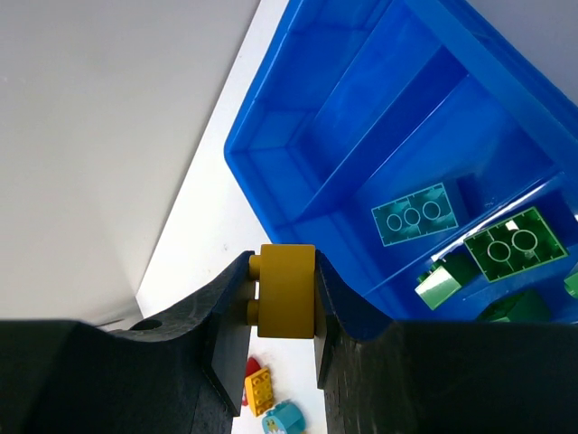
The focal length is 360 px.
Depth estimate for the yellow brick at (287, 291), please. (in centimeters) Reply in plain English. The depth of the yellow brick at (287, 291) is 12.8 cm.
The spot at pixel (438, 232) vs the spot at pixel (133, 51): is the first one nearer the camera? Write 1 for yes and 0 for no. 1
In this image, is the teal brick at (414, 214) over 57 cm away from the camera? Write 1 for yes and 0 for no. 0
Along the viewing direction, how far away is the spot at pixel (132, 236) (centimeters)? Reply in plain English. Judging by eye, the spot at pixel (132, 236) is 67.6 cm from the camera.
